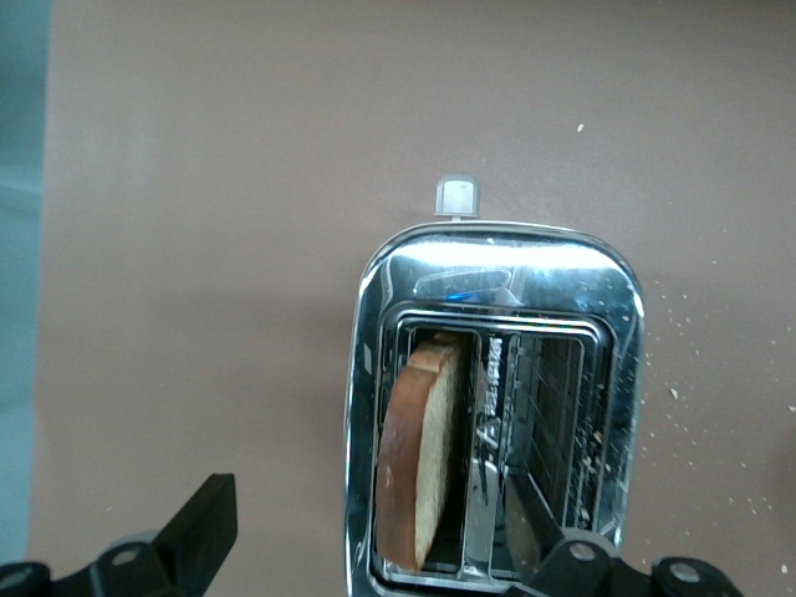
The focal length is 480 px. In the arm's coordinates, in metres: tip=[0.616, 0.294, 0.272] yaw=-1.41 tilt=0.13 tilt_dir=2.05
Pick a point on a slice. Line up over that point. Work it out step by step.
Slice: at (413, 469)
Where the gripper would land: (391, 431)
Gap right in the image ≈ 0.010 m
Gap up in the image ≈ -0.017 m
Image right, in the arm's axes = (cos(yaw), sin(yaw)) = (cos(-1.41), sin(-1.41)) = (0.160, -0.987)
Image up, in the arm's axes = (-sin(yaw), cos(yaw)) = (0.987, 0.160)
Move = gap right · image right + gap up · image up = 0.010 · (0.160, -0.987) + (-0.017) · (0.987, 0.160) = (-0.015, -0.013) m
Target = tip + move = (0.616, 0.294) + (-0.015, -0.013) = (0.601, 0.281) m
Distance to move = √((-0.015)² + (-0.013)²) = 0.01985 m
Already lined up (within 0.02 m)? 0.01985 < 0.02, so yes
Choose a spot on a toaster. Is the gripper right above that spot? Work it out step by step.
Toaster: at (542, 299)
Where the gripper would land: (391, 431)
Gap right in the image ≈ 0.071 m
Gap up in the image ≈ 0.052 m
Image right, in the arm's axes = (cos(yaw), sin(yaw)) = (cos(-1.41), sin(-1.41)) = (0.160, -0.987)
Image up, in the arm's axes = (-sin(yaw), cos(yaw)) = (0.987, 0.160)
Move = gap right · image right + gap up · image up = 0.071 · (0.160, -0.987) + 0.052 · (0.987, 0.160) = (0.063, -0.062) m
Target = tip + move = (0.616, 0.294) + (0.063, -0.062) = (0.679, 0.232) m
Distance to move = √(0.063² + (-0.062)²) = 0.088 m
Lined up (within 0.02 m)? 0.088 ≥ 0.02, so no
